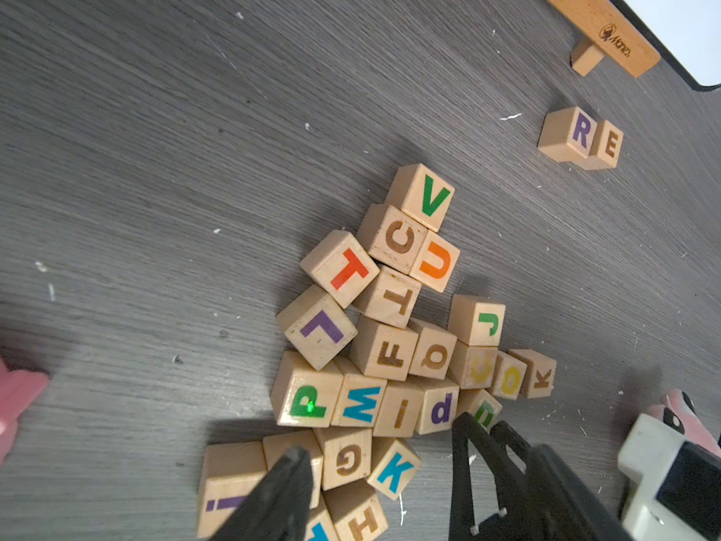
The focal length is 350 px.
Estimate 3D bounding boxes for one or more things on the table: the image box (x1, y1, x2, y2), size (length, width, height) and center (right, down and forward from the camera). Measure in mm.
wooden letter block: [276, 285, 357, 370]; [31, 29, 30]; [-27, 28, 203] mm
wooden letter block: [270, 350, 344, 427]; [32, 30, 30]; [-32, 61, 206] mm
wooden letter block: [300, 230, 378, 308]; [30, 28, 30]; [-14, -3, 203] mm
wooden letter block: [385, 164, 455, 232]; [31, 28, 31]; [33, -42, 217] mm

